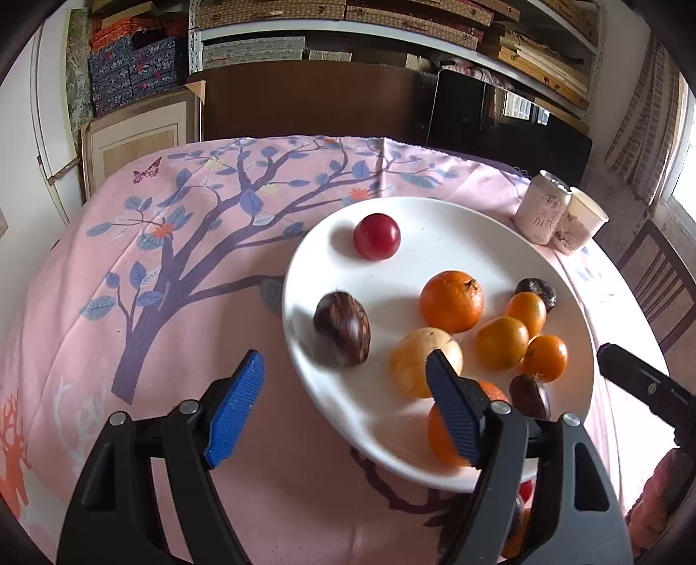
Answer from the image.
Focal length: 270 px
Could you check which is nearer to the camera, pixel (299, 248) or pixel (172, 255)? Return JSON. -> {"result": "pixel (299, 248)"}
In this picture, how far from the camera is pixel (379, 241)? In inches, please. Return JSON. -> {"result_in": 8.0}
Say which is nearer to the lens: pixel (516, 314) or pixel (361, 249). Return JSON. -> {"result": "pixel (516, 314)"}
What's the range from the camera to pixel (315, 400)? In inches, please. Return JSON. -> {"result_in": 4.5}
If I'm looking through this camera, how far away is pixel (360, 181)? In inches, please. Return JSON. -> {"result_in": 12.5}
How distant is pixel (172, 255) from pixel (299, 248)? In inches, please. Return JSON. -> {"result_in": 5.2}
